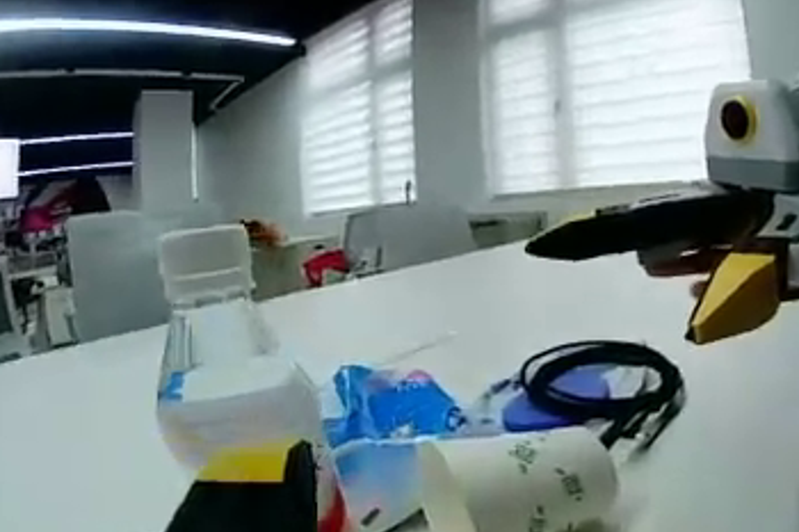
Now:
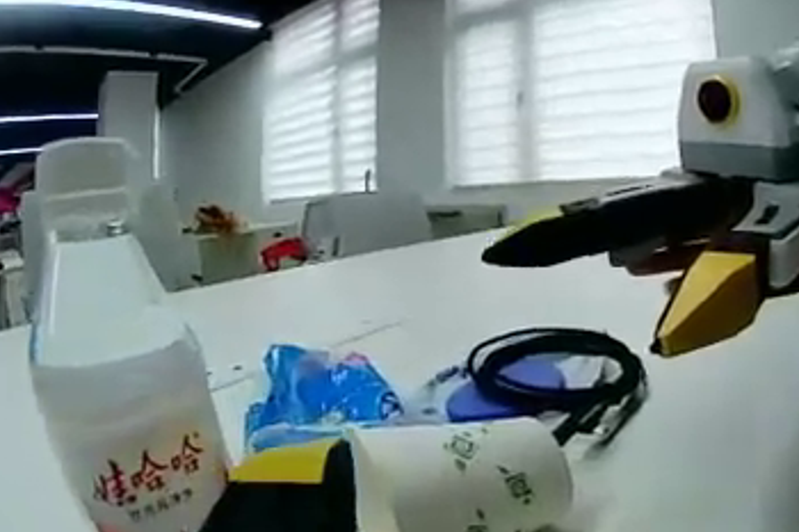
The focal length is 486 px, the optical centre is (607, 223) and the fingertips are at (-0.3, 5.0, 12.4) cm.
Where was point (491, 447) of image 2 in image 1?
[548, 452]
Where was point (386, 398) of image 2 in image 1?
[452, 412]
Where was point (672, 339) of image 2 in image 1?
[703, 328]
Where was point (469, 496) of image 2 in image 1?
[530, 495]
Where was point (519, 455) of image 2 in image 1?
[573, 459]
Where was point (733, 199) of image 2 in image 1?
[755, 209]
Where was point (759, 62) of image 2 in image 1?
[775, 84]
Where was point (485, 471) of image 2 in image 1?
[544, 473]
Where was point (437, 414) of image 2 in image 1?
[493, 424]
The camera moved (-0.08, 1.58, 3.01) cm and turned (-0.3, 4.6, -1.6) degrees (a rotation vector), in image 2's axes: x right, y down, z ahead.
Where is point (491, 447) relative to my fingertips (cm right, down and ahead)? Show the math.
Same point in image 1: (548, 452)
Lens distortion: too large to triangulate
Estimated depth ≈ 17.0 cm
Right of the camera ≈ -4.5 cm
Down from the camera ≈ 8.6 cm
Offset = (right, down, depth) − fingertips = (-4.5, 8.6, 17.0) − (-0.3, 5.0, 12.4) = (-4.2, 3.6, 4.6) cm
If I closed now, would that point be between the fingertips? no
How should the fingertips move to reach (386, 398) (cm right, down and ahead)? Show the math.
Same point in image 1: (452, 412)
Lens distortion: too large to triangulate
Estimated depth ≈ 21.8 cm
Right of the camera ≈ -11.2 cm
Down from the camera ≈ 8.9 cm
Offset = (right, down, depth) − fingertips = (-11.2, 8.9, 21.8) − (-0.3, 5.0, 12.4) = (-10.9, 3.9, 9.4) cm
If I closed now, would that point be between the fingertips? no
